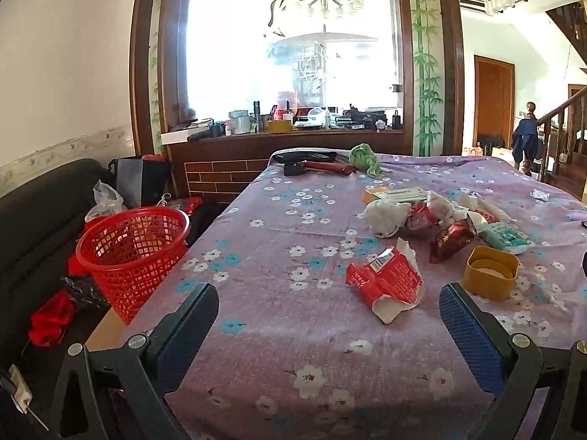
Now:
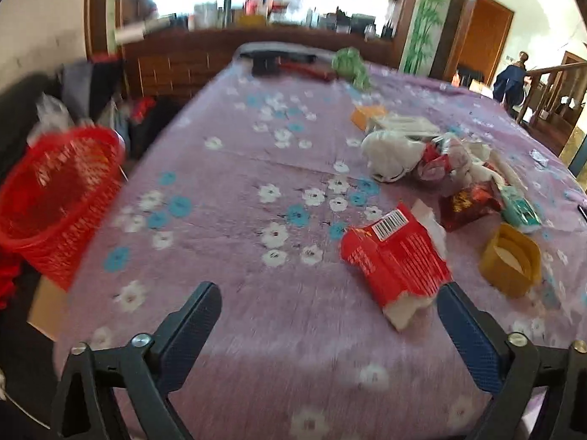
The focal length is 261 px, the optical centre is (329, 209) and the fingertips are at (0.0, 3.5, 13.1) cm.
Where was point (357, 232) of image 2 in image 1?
[355, 265]
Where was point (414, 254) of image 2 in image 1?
[399, 276]
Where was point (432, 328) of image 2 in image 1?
[412, 322]
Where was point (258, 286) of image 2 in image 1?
[285, 300]
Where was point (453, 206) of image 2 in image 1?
[437, 243]
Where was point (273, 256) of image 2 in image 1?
[298, 285]
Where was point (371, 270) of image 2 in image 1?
[362, 284]
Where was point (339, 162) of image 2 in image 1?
[350, 229]
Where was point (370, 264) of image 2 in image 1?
[362, 281]
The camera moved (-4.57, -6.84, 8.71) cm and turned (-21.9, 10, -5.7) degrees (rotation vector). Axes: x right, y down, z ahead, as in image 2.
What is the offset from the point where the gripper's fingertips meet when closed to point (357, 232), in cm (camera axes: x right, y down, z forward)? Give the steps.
In image 1: (355, 265)
Lens distortion: small
With the camera's turn undone = (355, 265) rotated by (21.9, -10, 5.7) degrees = (308, 164)
Disparity in y = 164 - 232 = -68 px
Pixels from centre = 164 - 209 = -45 px
Depth = (focal length * move down - pixels from centre * move ahead) / disparity = (261 * (-6.84) - (-45) * 8.71) / (-68) = (-1785.24 - (-391.95)) / (-68) = -1393.29 / (-68) = 20.5 cm
Right of the camera = (x - centre x) * depth / focal length = (357 - 329) * 20.5 / 261 = 2.2 cm
Down from the camera = (y - centre y) * depth / focal length = (232 - 209) * 20.5 / 261 = 1.8 cm
From the fingertips = (right, down, depth) - fingertips = (2.2, 1.8, 20.5) - (0.0, 3.5, 13.1) = (2.2, -1.7, 7.4) cm
Between the fingers? no
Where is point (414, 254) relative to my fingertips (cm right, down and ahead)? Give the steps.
In image 1: (399, 276)
Lens distortion: small
With the camera's turn undone = (399, 276) rotated by (21.9, -10, 5.7) degrees = (349, 178)
Disparity in y = 178 - 254 = -76 px
Pixels from centre = 178 - 209 = -31 px
Depth = (focal length * move down - pixels from centre * move ahead) / disparity = (261 * (-6.84) - (-31) * 8.71) / (-76) = (-1785.24 - (-270.01)) / (-76) = -1515.23 / (-76) = 19.9 cm
Right of the camera ~ 6.9 cm
Down from the camera ~ 3.6 cm
From the fingertips = (right, down, depth) - fingertips = (6.9, 3.6, 19.9) - (0.0, 3.5, 13.1) = (6.9, 0.1, 6.8) cm
Between the fingers? no
